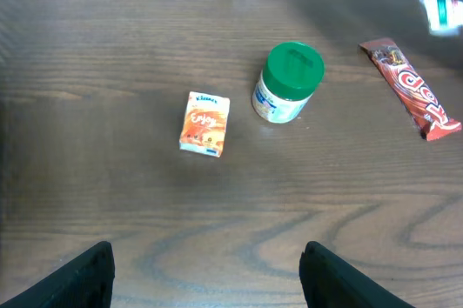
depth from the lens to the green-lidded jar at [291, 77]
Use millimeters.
309mm

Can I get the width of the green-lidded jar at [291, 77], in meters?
0.06m

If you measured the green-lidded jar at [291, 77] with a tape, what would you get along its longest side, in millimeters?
99mm

